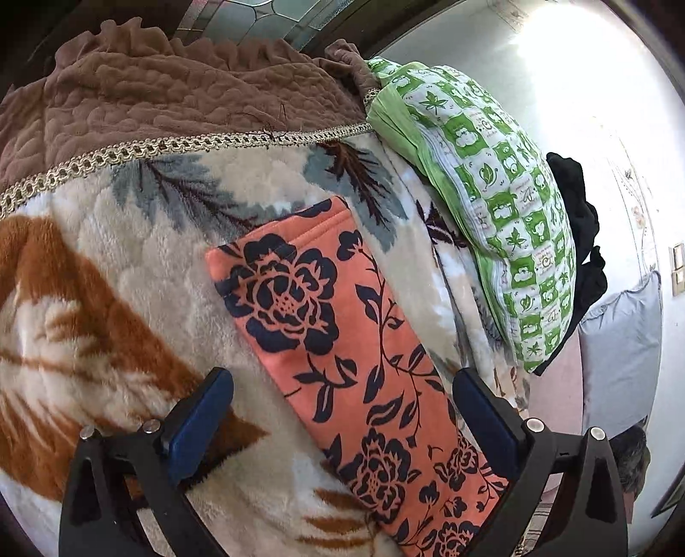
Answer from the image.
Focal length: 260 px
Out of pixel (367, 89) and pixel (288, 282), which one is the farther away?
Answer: Pixel (367, 89)
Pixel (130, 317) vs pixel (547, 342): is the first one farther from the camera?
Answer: No
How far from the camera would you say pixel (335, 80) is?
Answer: 9.9 inches
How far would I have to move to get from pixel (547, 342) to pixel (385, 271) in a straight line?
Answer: 12.6 inches
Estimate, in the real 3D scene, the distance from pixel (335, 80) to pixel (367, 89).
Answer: 1.7 inches
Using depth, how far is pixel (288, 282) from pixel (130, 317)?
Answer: 3.4 inches
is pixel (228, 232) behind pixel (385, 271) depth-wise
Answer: No
